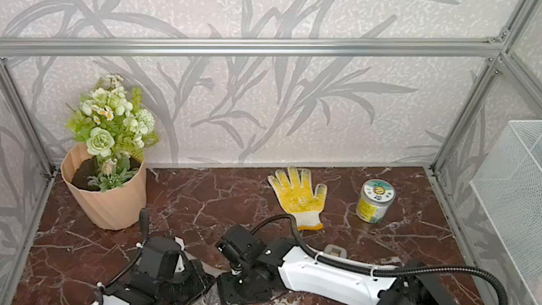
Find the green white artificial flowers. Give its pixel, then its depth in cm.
(111, 119), 91.7 cm
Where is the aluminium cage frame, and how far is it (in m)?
(5, 50), 0.949 m
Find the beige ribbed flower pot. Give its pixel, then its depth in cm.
(120, 209), 98.3 cm
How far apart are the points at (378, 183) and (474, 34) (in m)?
0.404
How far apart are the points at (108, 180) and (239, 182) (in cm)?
39.9
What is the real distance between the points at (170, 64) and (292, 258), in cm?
61.3
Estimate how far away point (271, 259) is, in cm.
66.7
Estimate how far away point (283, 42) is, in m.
0.968
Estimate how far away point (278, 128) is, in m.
1.176
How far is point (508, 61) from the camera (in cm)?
93.7
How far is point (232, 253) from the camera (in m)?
0.745
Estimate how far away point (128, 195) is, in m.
0.971
